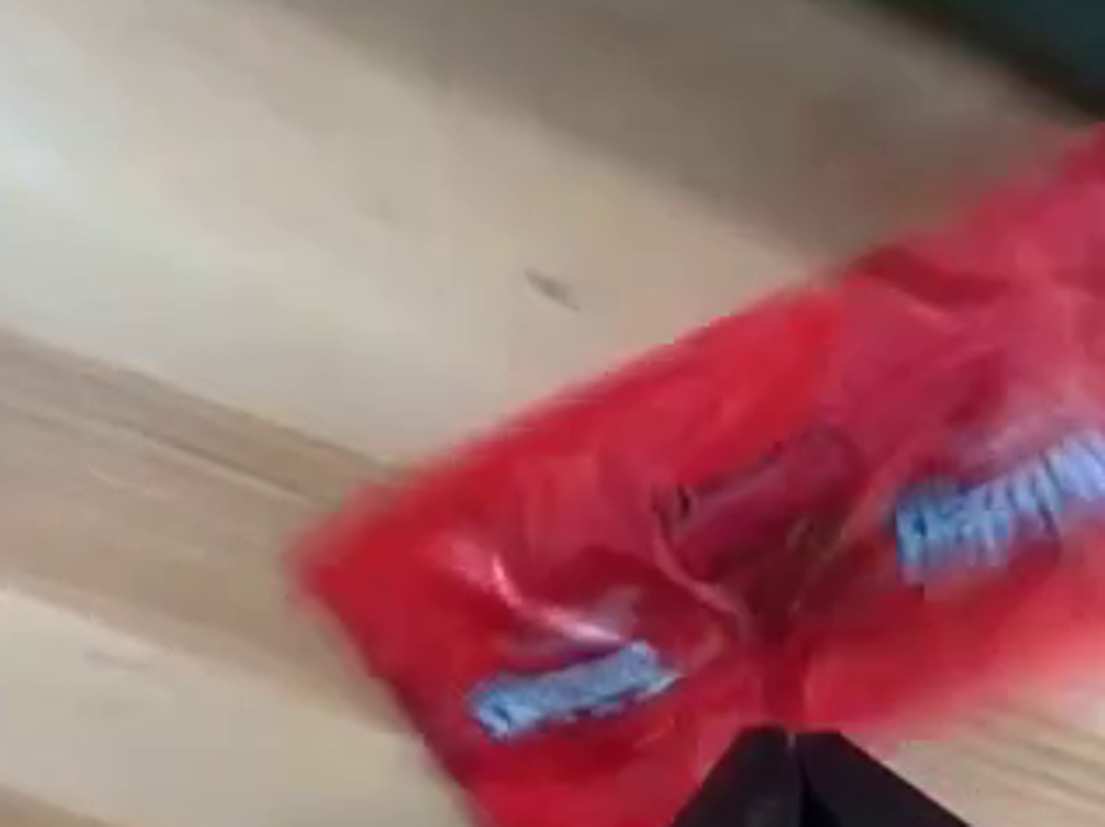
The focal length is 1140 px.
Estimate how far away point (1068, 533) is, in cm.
13.9
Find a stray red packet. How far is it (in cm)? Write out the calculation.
Location: (964, 463)
Opposite edges: (780, 292), (962, 694)
Span in the image = √((962 - 780)² + (694 - 292)²) = 441 px
Physical span ≈ 5.5 cm
Distance from the camera = focal length × physical span / span in the image = 1140 × 5.5 / 441 = 14.2 cm
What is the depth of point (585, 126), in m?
0.125
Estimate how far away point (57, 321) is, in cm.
12.8
